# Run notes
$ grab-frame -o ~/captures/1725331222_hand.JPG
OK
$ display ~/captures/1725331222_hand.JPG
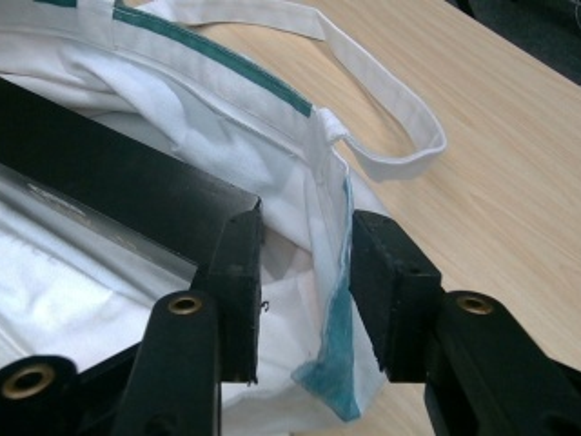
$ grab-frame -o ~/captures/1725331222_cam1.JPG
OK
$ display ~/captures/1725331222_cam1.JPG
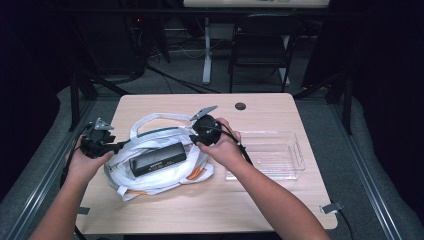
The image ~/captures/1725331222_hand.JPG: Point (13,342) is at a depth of 19.2 cm.
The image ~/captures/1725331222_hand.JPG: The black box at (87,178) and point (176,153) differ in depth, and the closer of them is the black box at (87,178).
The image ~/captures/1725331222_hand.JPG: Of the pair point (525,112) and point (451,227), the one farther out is point (525,112).
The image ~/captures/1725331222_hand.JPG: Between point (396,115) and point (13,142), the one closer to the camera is point (13,142).
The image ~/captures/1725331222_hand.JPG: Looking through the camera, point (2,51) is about 25.7 cm away.
